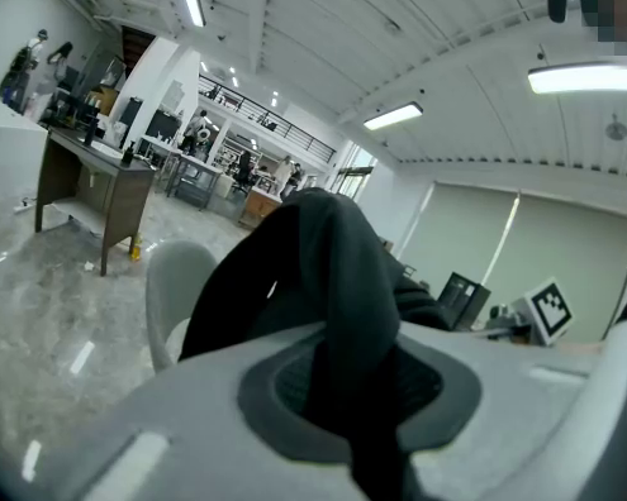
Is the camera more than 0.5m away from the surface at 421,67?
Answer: Yes
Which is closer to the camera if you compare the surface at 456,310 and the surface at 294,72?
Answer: surface at 456,310
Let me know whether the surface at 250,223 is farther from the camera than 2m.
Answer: Yes
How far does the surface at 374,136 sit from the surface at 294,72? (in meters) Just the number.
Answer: 2.08
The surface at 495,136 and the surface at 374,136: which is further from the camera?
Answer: surface at 374,136
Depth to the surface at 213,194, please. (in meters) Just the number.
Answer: 3.43
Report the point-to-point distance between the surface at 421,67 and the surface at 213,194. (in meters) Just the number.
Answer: 3.80
